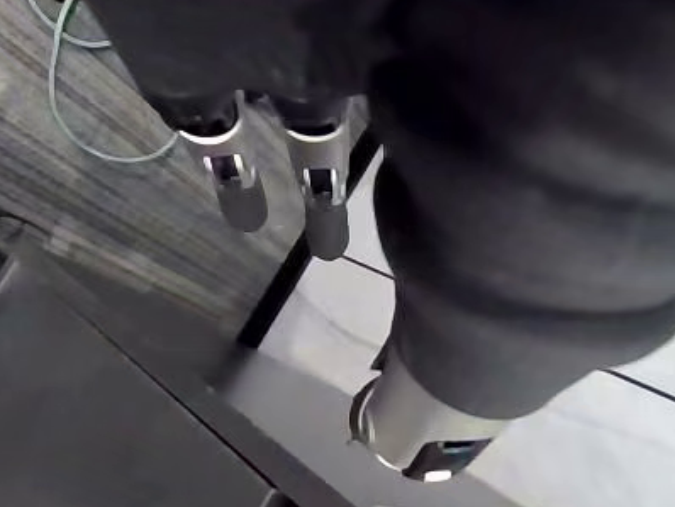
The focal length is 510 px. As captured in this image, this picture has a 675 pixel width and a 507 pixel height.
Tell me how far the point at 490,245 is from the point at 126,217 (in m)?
0.740

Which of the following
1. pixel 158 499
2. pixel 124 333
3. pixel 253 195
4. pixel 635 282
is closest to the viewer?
pixel 635 282

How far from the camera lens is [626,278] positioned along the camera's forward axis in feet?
0.193

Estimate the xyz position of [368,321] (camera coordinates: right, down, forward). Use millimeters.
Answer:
(49, 106, 781)

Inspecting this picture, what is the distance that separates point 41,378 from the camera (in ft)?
1.097

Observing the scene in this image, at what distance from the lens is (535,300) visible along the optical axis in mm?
64

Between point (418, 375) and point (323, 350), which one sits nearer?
point (418, 375)

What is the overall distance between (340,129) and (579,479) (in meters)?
0.566

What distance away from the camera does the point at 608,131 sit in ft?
0.160

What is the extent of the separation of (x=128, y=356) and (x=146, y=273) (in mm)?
507

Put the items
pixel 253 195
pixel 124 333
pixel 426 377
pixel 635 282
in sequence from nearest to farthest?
1. pixel 635 282
2. pixel 426 377
3. pixel 253 195
4. pixel 124 333

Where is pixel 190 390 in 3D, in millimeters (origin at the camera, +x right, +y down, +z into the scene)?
(-72, 69, 255)

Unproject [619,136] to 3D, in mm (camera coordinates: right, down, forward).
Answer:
(27, -11, 49)

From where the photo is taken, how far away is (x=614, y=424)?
540 millimetres

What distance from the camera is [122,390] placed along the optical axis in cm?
28.4

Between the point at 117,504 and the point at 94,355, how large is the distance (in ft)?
0.315

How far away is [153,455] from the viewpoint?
0.250 meters

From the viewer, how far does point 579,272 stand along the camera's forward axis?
0.192 ft

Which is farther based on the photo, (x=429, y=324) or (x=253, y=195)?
(x=253, y=195)

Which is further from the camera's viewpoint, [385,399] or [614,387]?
[614,387]

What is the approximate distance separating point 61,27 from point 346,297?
0.486 meters

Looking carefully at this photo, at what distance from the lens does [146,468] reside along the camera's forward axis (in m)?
0.248

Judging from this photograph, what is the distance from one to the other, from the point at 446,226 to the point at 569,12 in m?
0.026
